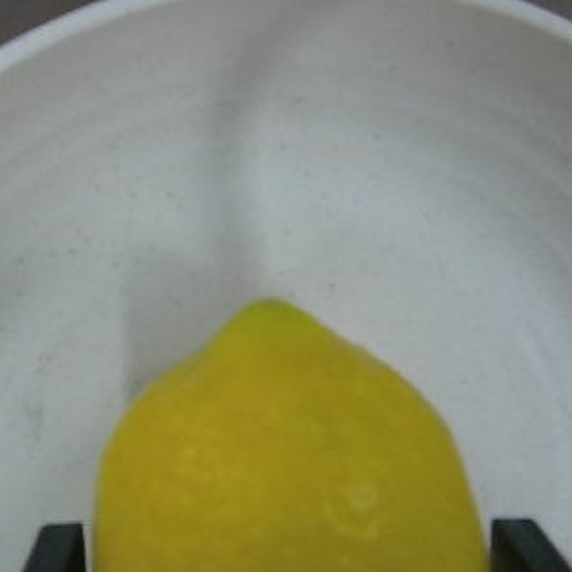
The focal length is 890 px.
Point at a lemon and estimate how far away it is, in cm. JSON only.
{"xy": [288, 549], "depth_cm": 12.2}
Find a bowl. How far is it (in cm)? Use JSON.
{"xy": [413, 156], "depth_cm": 16.3}
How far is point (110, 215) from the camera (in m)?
0.161
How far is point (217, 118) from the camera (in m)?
0.157
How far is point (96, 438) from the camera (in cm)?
16.8
